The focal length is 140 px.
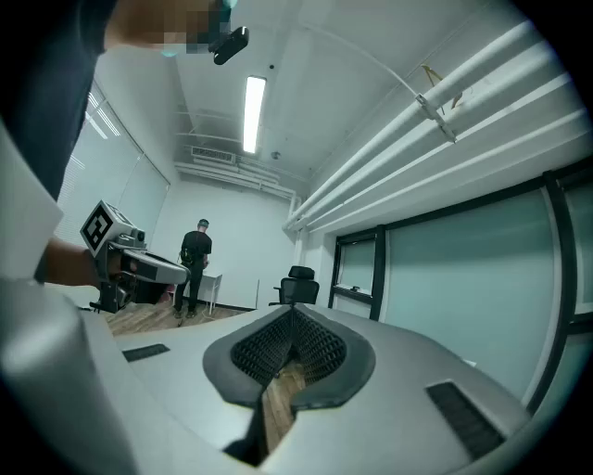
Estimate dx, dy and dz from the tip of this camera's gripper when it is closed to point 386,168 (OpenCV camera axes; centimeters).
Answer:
(74.9, -59.6, 85.9)

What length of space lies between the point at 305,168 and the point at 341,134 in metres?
1.17

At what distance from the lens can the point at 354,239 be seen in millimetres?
2064

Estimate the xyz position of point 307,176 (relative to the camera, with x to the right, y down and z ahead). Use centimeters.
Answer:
(28.2, -144.2, 331.9)

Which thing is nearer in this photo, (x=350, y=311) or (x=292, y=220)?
(x=350, y=311)

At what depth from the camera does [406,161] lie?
2.718 ft

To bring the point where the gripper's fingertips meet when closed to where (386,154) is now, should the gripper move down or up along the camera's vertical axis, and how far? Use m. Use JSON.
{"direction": "up", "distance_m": 0.692}

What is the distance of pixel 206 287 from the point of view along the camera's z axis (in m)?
2.56

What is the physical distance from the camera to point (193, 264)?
1869 mm

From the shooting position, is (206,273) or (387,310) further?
(206,273)

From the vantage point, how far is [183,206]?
2.73 metres

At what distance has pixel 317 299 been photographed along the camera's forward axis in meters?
2.23

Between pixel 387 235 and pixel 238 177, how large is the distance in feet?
9.72

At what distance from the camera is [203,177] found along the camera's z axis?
299.0 cm

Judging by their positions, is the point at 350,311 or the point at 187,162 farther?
the point at 187,162

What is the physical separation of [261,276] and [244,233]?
42.03 inches

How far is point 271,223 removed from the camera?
11.007ft

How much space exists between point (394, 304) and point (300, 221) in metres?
2.01

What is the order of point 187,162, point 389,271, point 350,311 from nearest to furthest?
1. point 389,271
2. point 350,311
3. point 187,162

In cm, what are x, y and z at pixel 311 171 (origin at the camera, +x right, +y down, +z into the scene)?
(37.5, -149.4, 310.8)

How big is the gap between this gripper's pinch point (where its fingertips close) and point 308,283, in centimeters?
188.4

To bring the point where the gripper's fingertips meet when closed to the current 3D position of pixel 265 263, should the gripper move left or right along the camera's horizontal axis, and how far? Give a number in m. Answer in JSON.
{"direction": "left", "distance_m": 0.686}

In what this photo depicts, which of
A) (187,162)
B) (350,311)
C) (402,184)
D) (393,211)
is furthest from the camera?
(187,162)

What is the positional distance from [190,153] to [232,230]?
7.323 ft

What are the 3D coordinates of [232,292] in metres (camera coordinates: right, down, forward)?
(-1.383, 1.254, 2.776)

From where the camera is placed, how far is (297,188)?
344.2cm

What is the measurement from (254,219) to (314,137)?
2.15 m
